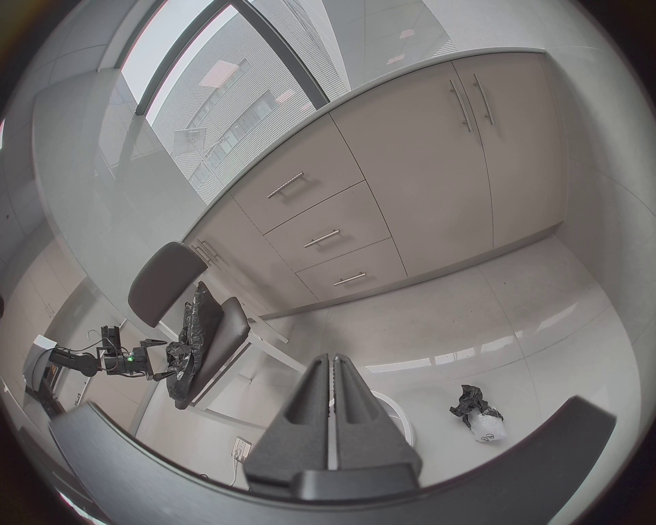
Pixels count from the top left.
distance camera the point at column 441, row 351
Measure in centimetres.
51.4 cm.
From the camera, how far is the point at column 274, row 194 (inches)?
21.3 in.
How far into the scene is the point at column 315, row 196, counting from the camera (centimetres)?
55.1 cm.
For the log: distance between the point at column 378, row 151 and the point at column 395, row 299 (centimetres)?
63.5 cm.
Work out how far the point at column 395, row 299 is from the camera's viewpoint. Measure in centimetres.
80.2 cm.
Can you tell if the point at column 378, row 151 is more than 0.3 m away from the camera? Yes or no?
Yes.
